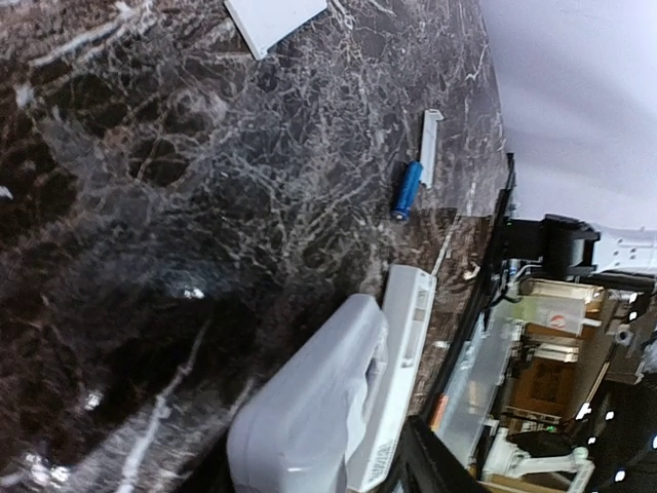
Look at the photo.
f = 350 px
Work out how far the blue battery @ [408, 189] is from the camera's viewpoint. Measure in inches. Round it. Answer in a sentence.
Seen from the camera, the blue battery @ [408, 189] lies at a depth of 8 in.

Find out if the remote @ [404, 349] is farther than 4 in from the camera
yes

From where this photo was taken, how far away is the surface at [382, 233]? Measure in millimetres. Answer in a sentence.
Looking through the camera, the surface at [382, 233] is about 205 mm away.

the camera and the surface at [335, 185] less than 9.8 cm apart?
no

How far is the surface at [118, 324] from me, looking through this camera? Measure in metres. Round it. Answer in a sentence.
The estimated depth of the surface at [118, 324] from the camera is 0.09 m.

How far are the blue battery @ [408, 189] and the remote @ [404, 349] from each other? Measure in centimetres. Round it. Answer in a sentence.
The direct distance between the blue battery @ [408, 189] and the remote @ [404, 349] works out to 10 cm.

